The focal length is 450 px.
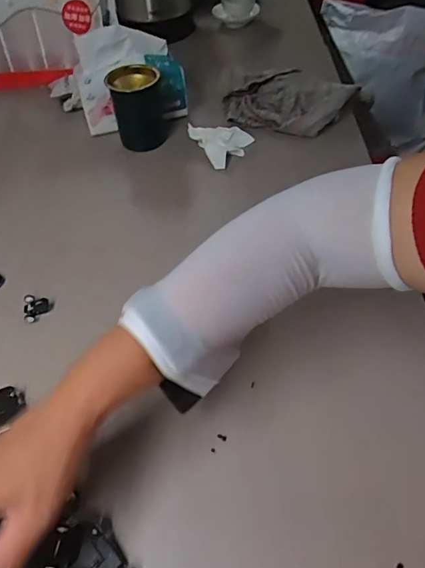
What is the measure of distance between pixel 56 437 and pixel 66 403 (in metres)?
0.02

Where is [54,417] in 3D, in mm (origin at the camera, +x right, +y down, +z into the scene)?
(-108, 91, 310)

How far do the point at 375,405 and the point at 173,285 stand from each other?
208 mm

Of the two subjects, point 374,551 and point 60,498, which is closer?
point 60,498

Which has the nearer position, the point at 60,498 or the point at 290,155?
the point at 60,498

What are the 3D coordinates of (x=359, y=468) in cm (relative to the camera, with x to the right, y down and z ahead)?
(12.5, 15.7, 38.6)

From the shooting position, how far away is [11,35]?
2.572ft

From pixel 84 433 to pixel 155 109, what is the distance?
1.816ft

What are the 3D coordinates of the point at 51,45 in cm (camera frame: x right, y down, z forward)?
(-28.4, -42.1, 79.8)

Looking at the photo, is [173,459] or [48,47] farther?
[48,47]

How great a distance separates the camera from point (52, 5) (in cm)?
74.6

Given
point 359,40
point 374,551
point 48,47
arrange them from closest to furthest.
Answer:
point 374,551 → point 48,47 → point 359,40

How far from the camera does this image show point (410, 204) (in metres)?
0.28

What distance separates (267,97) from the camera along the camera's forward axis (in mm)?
708

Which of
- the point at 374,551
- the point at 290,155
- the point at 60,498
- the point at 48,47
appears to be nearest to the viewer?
the point at 60,498

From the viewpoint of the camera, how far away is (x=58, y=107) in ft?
2.53

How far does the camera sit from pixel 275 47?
0.96m

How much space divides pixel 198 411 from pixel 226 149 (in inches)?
15.76

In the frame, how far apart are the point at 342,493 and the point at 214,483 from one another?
0.354 feet

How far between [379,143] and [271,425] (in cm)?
95.4

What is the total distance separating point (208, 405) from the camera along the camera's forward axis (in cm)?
41.1

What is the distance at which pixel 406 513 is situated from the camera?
36.8 cm

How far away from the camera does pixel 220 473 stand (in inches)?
15.38
